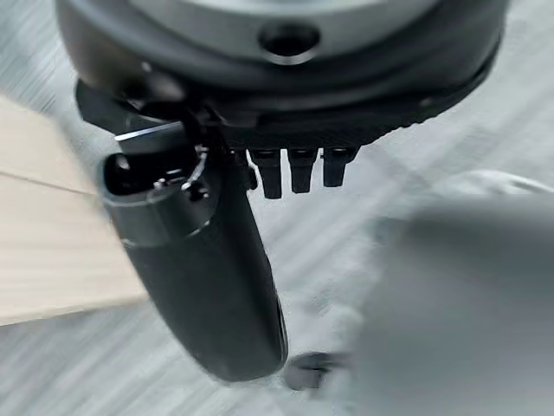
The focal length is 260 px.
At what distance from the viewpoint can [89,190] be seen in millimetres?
691

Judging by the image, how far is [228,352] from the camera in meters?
0.08

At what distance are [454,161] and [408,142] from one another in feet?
0.33

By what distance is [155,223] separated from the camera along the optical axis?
0.06m

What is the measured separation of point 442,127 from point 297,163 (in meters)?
0.60

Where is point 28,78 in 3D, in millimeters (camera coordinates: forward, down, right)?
(938, -499, -887)

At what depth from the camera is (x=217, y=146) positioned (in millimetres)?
61

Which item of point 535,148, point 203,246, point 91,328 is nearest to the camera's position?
point 203,246

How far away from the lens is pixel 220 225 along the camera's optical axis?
61 millimetres

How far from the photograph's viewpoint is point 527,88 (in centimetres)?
53.6

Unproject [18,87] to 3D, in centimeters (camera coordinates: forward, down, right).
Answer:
(94.3, -46.8, -93.1)

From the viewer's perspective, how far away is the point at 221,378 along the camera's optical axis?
9.0 cm

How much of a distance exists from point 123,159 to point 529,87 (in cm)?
78.0

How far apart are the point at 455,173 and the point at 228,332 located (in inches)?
24.59

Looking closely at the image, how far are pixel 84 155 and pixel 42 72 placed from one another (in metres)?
0.43

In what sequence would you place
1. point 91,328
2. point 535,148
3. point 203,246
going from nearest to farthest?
1. point 203,246
2. point 535,148
3. point 91,328

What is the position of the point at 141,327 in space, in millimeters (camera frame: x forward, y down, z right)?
(715, 300, -363)

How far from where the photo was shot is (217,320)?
7.3 centimetres

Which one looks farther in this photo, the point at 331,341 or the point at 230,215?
the point at 331,341

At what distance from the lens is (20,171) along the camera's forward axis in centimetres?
55.7

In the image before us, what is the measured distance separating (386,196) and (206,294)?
579 mm

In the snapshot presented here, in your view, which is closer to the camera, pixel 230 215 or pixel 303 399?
pixel 230 215

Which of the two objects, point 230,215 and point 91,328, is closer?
point 230,215
